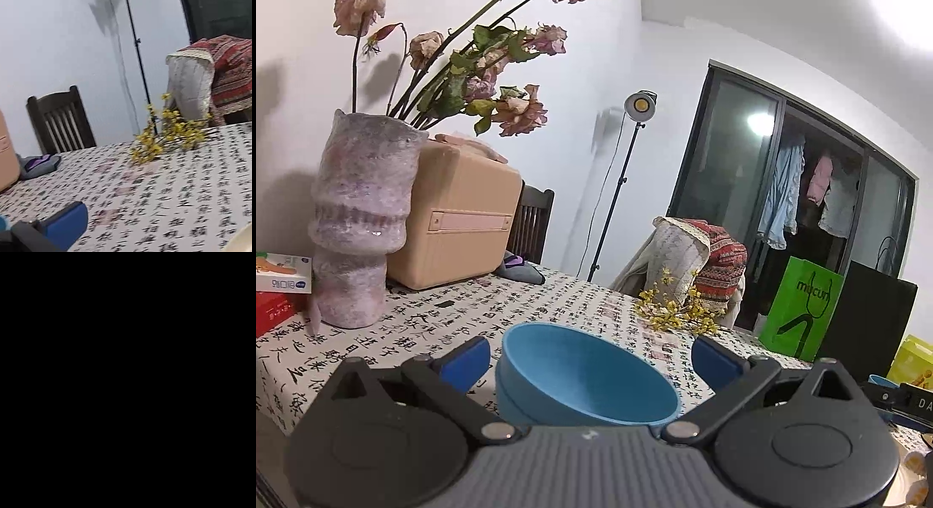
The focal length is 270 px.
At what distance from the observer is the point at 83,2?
1.76 meters

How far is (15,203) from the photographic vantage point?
24.01 inches

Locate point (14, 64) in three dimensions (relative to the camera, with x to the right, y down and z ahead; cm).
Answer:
(-48.9, -26.4, 108.7)

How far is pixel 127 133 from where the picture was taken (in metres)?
2.15

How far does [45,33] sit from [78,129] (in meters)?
0.54

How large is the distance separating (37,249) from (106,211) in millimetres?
399

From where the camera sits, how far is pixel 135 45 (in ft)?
6.33

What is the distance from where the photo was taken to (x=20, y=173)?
77.9 cm

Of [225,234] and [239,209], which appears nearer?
[225,234]

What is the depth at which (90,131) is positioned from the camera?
1474 millimetres

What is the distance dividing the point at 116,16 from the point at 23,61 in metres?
1.08

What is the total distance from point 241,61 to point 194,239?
1076mm

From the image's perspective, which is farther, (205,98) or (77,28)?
(77,28)

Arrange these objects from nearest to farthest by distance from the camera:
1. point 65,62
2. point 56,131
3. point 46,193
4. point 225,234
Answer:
point 225,234 → point 46,193 → point 56,131 → point 65,62

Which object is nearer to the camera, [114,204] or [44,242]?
[44,242]

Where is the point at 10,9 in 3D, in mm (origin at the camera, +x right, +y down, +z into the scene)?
(-549, -526, 1079)

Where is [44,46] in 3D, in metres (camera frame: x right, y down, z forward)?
(-0.426, -0.402, 1.314)

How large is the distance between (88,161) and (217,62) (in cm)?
75.4

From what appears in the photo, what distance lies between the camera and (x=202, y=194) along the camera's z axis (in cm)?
42.5

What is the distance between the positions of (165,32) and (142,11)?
253 mm

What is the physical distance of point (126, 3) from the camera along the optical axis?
1.96 meters

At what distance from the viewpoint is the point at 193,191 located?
449 mm

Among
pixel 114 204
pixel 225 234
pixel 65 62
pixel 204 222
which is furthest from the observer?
pixel 65 62
